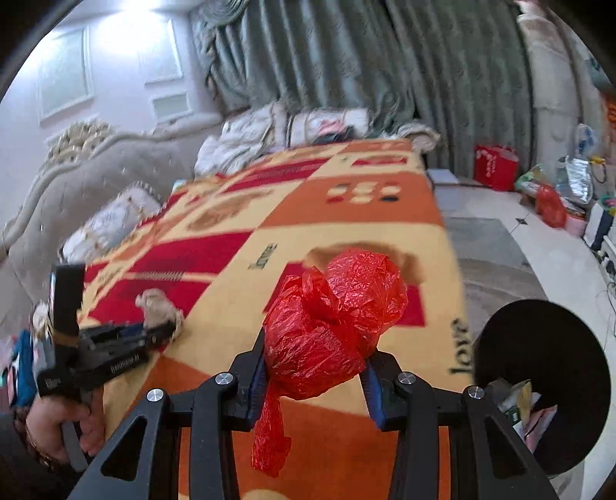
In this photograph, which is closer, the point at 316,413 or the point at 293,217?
the point at 316,413

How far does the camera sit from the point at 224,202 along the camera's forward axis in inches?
23.47

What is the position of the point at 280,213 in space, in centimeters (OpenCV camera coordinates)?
(-5.6, -11.5, 43.9)

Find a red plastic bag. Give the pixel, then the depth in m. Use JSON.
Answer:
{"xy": [335, 319], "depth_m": 0.088}

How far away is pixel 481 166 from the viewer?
1470 mm

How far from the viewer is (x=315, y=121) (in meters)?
1.483

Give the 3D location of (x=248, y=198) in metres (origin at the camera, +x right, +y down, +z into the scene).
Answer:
(-0.153, -0.189, 0.562)

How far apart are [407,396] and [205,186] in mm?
1130

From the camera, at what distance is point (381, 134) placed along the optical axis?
1.349 metres

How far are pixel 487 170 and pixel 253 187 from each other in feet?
6.237

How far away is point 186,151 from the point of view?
152.8 centimetres

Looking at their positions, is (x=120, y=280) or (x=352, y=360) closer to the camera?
(x=352, y=360)

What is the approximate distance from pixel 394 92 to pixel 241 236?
6.063ft

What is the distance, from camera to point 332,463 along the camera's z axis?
0.118 meters

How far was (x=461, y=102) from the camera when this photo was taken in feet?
4.193

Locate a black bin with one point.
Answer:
(539, 380)

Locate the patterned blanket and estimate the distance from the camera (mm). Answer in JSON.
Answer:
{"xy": [357, 215], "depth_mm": 367}

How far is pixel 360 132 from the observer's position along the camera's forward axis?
53.26 inches

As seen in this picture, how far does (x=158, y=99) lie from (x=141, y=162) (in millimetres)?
812

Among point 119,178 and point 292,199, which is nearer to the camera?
point 292,199
